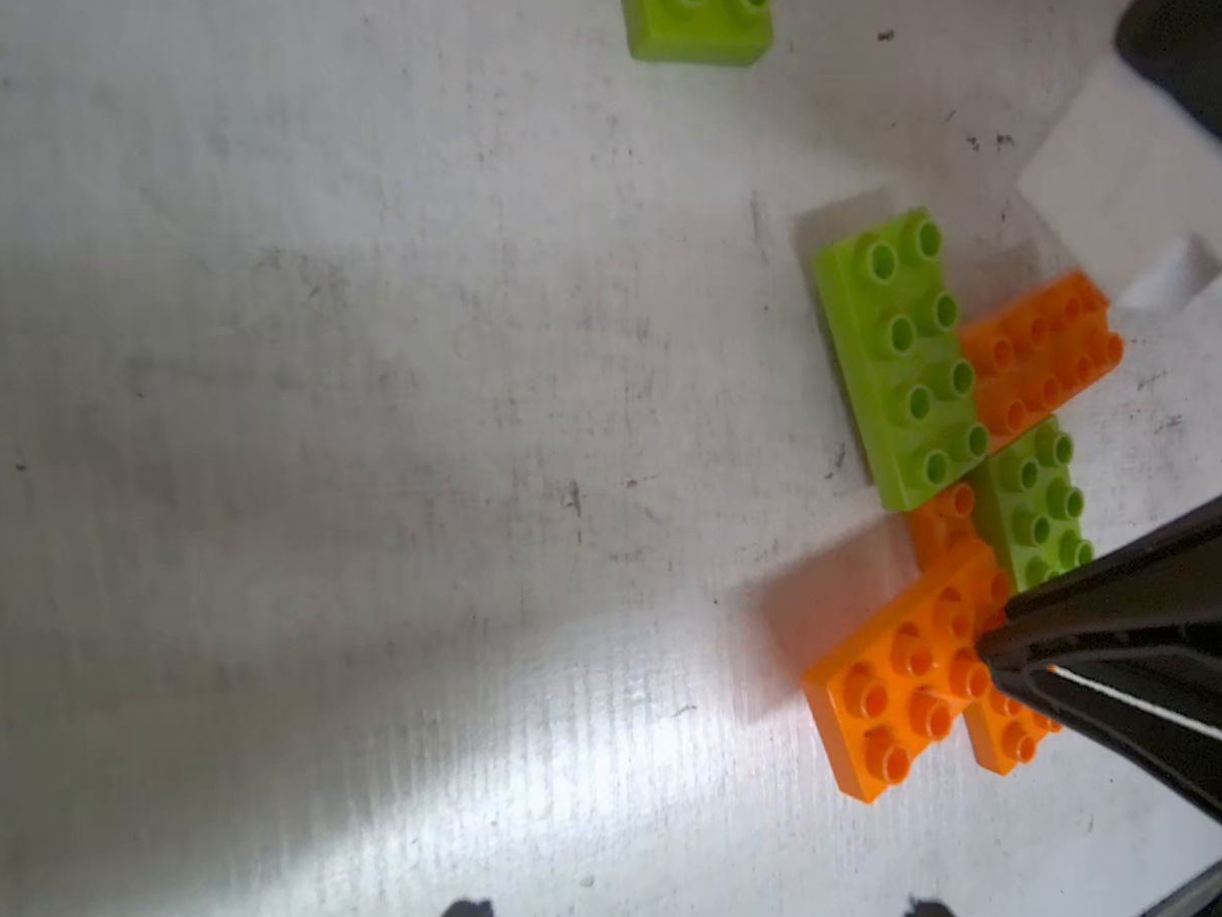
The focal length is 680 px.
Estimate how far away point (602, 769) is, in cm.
15.7
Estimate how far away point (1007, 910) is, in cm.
23.7
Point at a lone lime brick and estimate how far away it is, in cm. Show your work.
Pixel: (695, 6)
Endpoints: (623, 6), (770, 6)
Size in pixels = 770 - 623 = 147 px
Real size ≈ 3.1 cm
Depth = focal length · real size / size in pixels = 680 · 3.1 / 147 = 14.3 cm
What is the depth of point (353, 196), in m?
0.122
